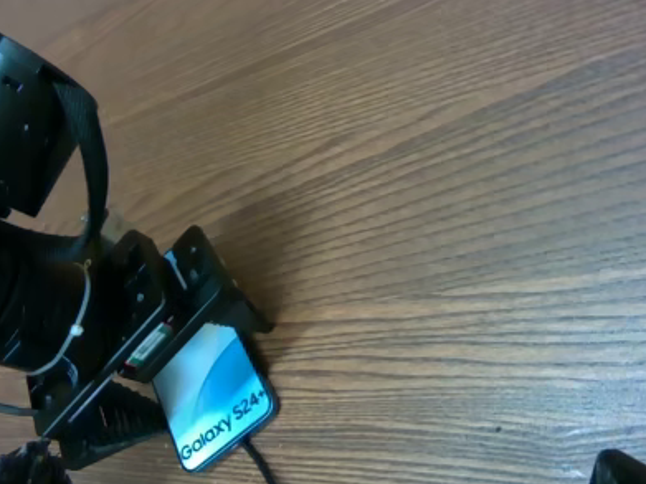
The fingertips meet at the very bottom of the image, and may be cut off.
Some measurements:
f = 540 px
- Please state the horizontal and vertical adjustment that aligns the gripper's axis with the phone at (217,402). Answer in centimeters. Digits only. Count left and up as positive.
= (+7.3, -14.1)
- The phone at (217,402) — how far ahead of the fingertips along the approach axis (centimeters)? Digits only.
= 20.3
